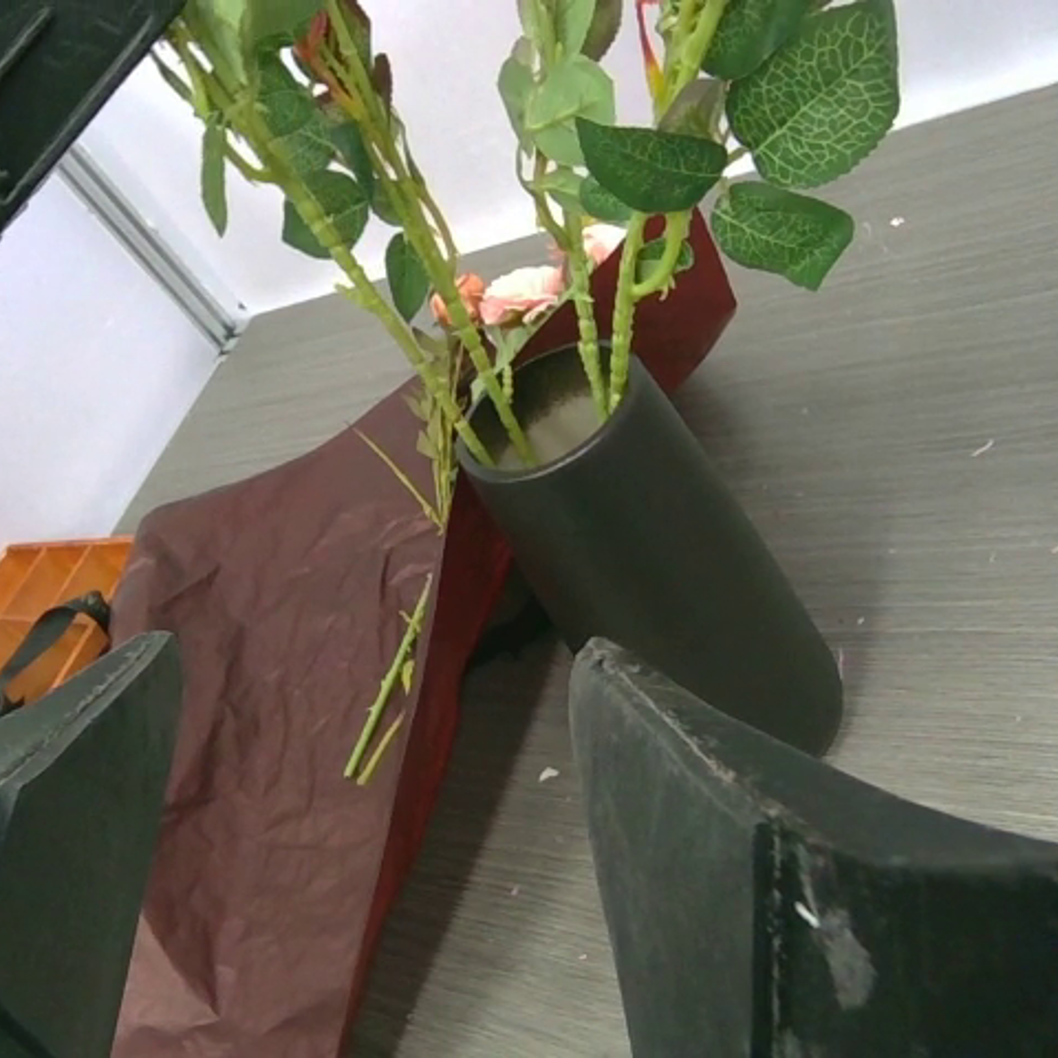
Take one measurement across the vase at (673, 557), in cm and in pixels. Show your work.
Actual size ≈ 8.2 cm
Endpoints: (561, 631), (744, 512)
Size in the image = √((744 - 561)² + (631 - 512)²) = 218 px
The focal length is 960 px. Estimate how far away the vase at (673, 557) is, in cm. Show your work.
Depth = focal length · actual size / size in the image = 960 · 8.2 / 218 = 36.1 cm
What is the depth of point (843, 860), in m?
0.062
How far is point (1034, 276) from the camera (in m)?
0.519
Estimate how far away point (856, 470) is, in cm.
50.7
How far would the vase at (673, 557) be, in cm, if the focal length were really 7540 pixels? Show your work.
Depth = focal length · actual size / size in the image = 7540 · 8.2 / 218 = 283.6 cm
